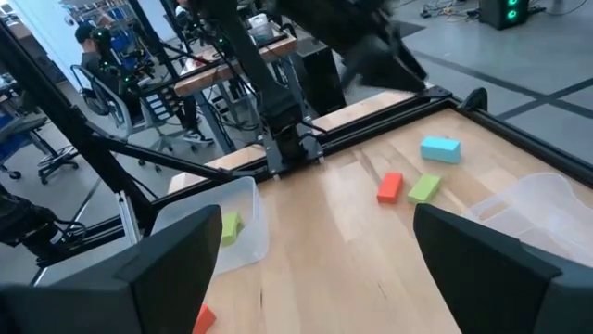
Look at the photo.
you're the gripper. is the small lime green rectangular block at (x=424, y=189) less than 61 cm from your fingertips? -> yes
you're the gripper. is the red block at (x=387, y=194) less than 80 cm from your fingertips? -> yes
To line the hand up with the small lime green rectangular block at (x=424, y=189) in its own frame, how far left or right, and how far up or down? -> 19.6 cm right, 15.0 cm down
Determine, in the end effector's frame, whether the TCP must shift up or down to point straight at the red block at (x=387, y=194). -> down
